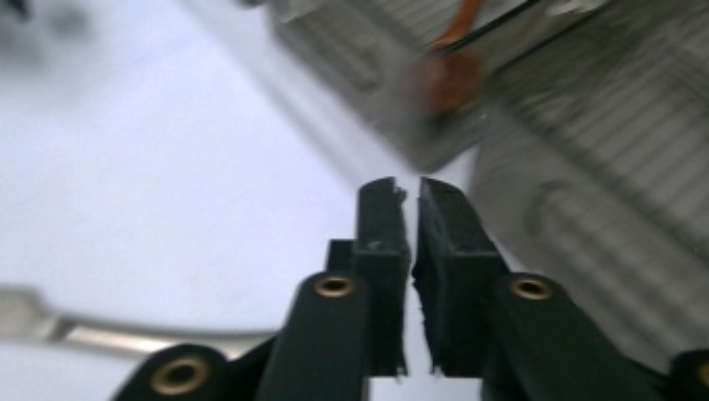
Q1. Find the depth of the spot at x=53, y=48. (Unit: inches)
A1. About 11.8in.

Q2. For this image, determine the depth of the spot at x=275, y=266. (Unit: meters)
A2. About 0.200m.

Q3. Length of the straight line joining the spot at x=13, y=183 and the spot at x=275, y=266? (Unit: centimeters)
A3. About 15.4cm.

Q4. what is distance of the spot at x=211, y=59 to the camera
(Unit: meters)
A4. About 0.279m.

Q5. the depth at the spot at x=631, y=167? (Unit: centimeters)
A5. About 21.1cm.

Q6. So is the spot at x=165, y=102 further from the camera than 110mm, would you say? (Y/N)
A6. Y.

